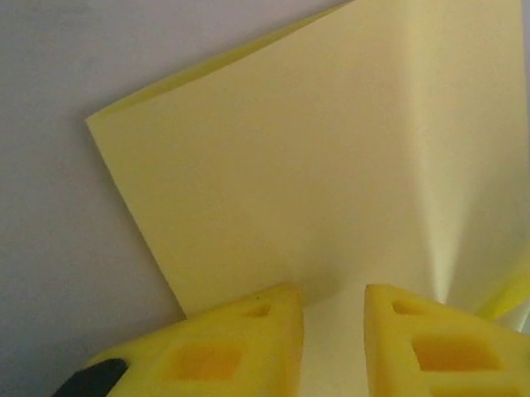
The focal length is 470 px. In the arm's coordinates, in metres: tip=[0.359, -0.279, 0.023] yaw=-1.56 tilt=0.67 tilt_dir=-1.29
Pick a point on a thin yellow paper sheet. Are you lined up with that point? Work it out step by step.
Thin yellow paper sheet: at (348, 152)
Where the gripper would land if it went straight down: (314, 296)
Gap right in the picture: about 0.009 m
Gap up in the picture: about 0.030 m
Picture right, in the arm's axes = (cos(yaw), sin(yaw)) = (cos(-1.56), sin(-1.56)) = (0.011, -1.000)
Picture up, in the arm's axes = (-sin(yaw), cos(yaw)) = (1.000, 0.011)
Move = gap right * picture right + gap up * picture up = 0.009 * (0.011, -1.000) + 0.030 * (1.000, 0.011) = (0.030, -0.009) m
Goal = tip + move = (0.359, -0.279) + (0.030, -0.009) = (0.389, -0.288) m
Length of the move = sqrt(0.030^2 + (-0.009)^2) = 0.031 m
Lined up (within 0.02 m)? 0.031 >= 0.02, so no
